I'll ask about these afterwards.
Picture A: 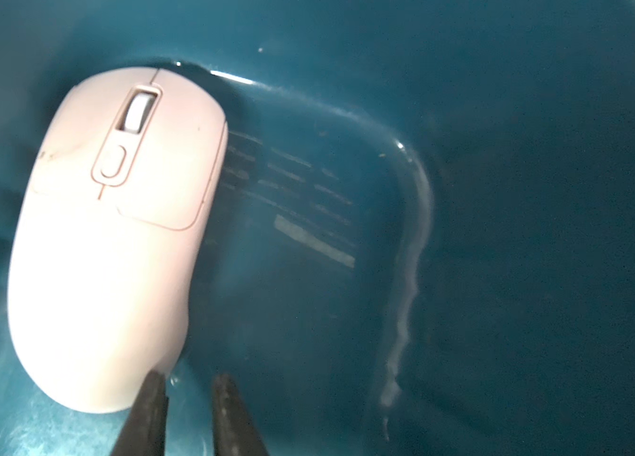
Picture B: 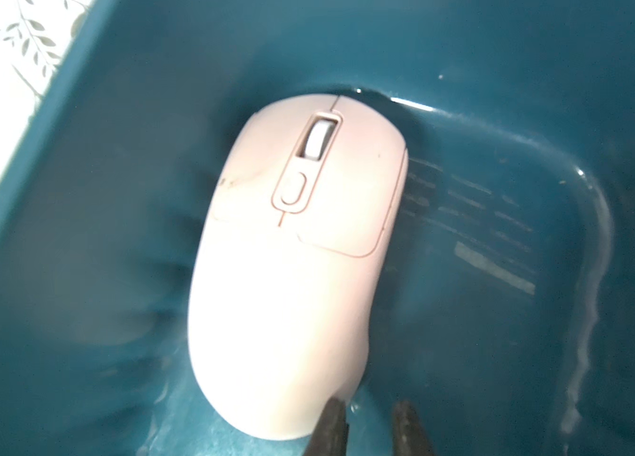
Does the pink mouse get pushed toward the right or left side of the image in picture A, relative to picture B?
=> Left.
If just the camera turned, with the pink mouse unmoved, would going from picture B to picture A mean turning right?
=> Yes.
